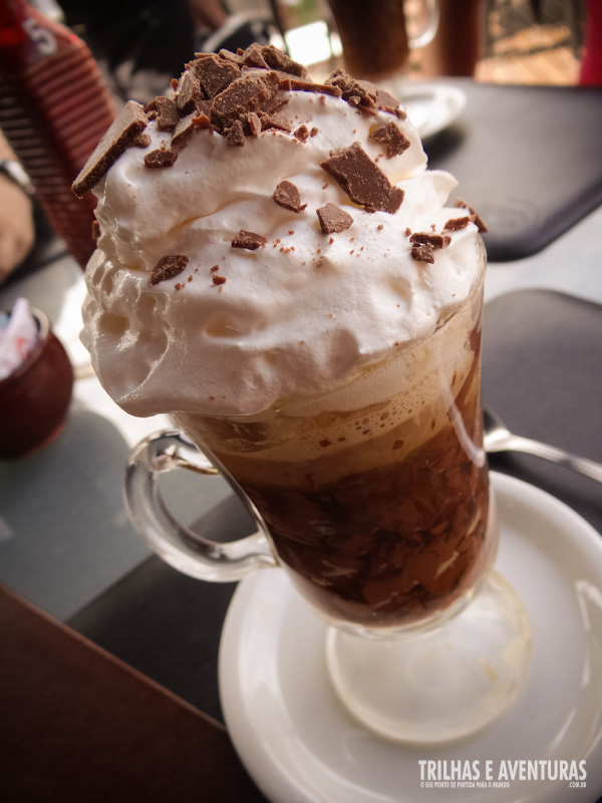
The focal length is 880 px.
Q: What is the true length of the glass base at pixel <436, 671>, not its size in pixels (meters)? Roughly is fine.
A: I'd guess 0.06 m.
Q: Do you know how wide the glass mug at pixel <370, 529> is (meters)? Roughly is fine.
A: 0.08 m
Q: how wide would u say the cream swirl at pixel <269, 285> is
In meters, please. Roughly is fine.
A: Maybe 0.08 m.
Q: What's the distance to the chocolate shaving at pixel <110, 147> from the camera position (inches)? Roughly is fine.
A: The camera is 8 in from the chocolate shaving at pixel <110, 147>.
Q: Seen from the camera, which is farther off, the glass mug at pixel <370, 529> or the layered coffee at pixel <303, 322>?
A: The farther one is the glass mug.
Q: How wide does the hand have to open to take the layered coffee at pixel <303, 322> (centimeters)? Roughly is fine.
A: About 9 cm across.
